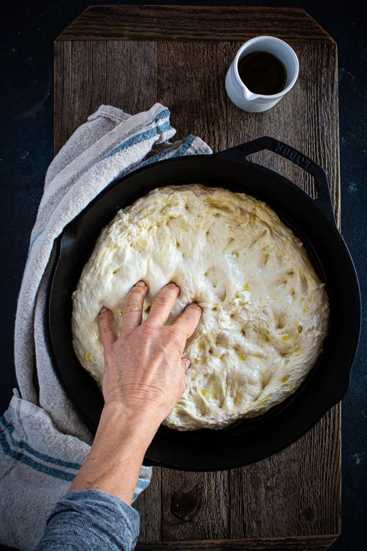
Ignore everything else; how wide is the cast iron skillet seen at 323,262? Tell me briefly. The width across the cast iron skillet seen at 323,262 works out to 32.5 cm.
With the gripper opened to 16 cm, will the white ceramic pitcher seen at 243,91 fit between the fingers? Yes.
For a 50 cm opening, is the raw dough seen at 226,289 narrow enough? Yes.
